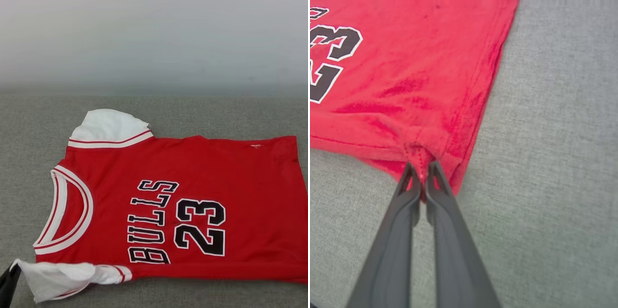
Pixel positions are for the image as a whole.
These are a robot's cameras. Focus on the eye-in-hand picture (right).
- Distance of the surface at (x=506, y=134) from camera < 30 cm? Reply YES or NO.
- YES
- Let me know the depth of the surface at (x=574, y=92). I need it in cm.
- ~16.8 cm
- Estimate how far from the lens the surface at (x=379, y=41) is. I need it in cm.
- ~19.6 cm
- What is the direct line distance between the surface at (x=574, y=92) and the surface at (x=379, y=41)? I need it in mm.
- ~179 mm
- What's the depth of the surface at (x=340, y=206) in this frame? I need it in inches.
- ~5.9 in
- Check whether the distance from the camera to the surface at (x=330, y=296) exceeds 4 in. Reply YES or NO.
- YES
